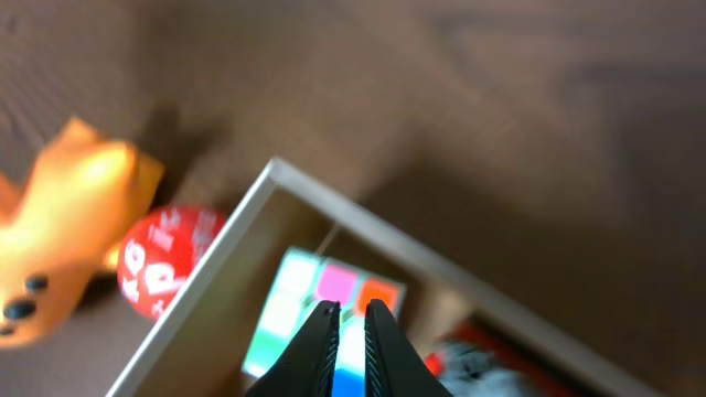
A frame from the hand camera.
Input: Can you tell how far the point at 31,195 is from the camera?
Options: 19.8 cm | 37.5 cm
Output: 19.8 cm
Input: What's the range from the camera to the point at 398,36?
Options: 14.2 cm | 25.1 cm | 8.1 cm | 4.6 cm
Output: 25.1 cm
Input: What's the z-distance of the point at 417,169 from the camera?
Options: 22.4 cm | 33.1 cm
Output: 22.4 cm
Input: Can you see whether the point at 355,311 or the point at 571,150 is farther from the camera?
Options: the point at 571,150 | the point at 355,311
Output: the point at 571,150
